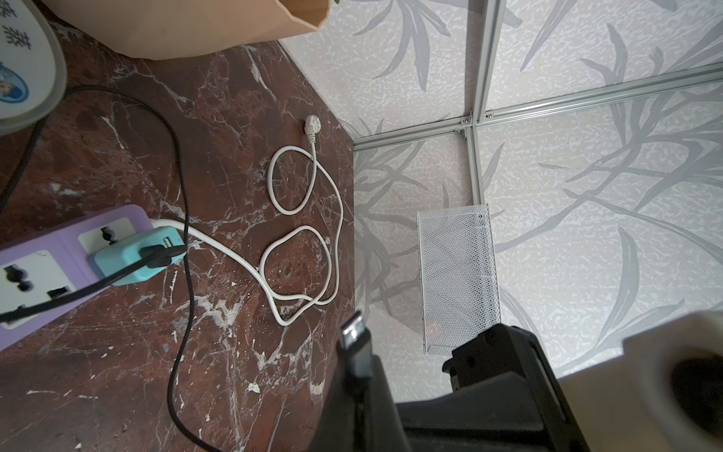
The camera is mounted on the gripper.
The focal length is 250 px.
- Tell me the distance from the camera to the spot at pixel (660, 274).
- Around 58.7 centimeters.
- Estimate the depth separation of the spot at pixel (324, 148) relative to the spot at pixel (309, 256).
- Depth difference is 9.8 centimeters.
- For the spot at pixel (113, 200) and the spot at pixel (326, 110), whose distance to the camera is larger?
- The spot at pixel (326, 110) sits farther back.
